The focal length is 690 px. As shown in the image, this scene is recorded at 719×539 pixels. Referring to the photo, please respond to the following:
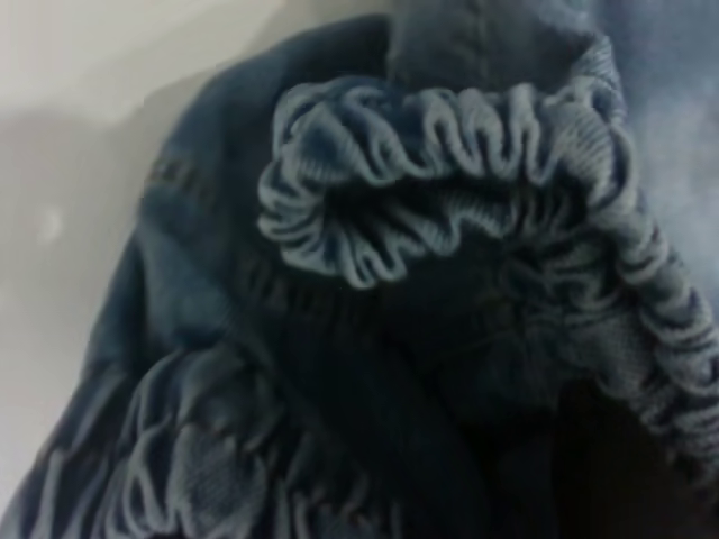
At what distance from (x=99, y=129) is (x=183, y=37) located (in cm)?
4.4

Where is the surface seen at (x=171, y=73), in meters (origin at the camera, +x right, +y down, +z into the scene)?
(-0.067, -0.070, 0.237)

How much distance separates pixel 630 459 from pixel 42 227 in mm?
188

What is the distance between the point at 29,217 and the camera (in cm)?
21.6

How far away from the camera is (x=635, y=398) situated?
0.115 meters

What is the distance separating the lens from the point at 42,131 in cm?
21.8

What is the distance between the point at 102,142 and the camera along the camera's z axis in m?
0.225

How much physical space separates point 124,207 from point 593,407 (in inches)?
6.65

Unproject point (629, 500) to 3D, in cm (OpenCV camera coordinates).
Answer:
(3.3, 2.8, 8.7)

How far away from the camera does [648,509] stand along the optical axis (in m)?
0.085

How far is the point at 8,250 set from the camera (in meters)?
0.213

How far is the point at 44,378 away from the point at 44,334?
0.55 inches

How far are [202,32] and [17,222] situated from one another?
91mm

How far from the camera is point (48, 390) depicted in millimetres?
217

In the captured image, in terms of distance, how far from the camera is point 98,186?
22.4 centimetres

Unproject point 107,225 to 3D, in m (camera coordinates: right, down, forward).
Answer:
(-0.084, -0.017, 0.225)

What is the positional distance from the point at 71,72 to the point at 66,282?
67mm

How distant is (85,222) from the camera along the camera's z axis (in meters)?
0.222
